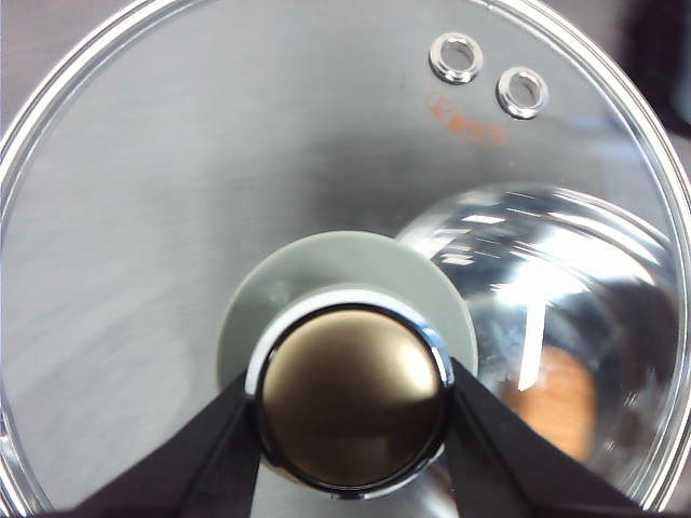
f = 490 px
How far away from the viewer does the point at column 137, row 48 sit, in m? Estimated at 0.548 m.
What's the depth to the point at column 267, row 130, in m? It's roughly 0.514 m from the lens.
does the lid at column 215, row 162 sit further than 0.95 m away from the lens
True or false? false
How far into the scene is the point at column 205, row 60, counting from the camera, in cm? The camera is 53.8 cm from the point at column 205, row 60.
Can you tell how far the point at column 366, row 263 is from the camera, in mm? The point at column 366, row 263 sits about 125 mm away.
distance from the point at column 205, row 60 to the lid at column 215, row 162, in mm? Just about 122 mm.
